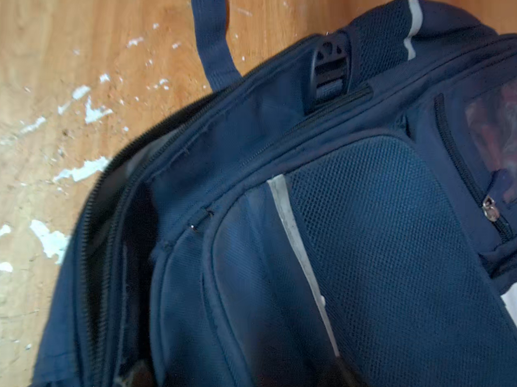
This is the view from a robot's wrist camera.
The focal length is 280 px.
Compared to the zip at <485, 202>, is the bag at <350, 284> more to the left or to the right in this photo?
A: left B: right
A

With a forward move of 6 cm, do the fingertips end up short of where they'd be level with the zip?
A: Yes B: No
A

Toward the bag at <350, 284> in the image: is the zip moved up or down?
A: down B: up
A

would the gripper's fingertips end up beyond the bag at <350, 284> after going 7 cm forward?
A: Yes B: No
A

